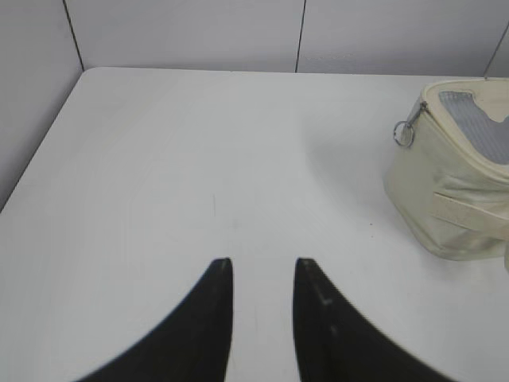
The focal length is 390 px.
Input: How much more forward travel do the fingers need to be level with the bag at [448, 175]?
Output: 25.6 cm
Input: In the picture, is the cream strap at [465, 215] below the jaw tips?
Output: no
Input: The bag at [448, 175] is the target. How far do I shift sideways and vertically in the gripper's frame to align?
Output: right: 18.0 cm / down: 5.6 cm
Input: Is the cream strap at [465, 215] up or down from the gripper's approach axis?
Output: down
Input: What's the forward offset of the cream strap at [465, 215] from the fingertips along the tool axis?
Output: 24.9 cm
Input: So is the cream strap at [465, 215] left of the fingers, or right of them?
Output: right
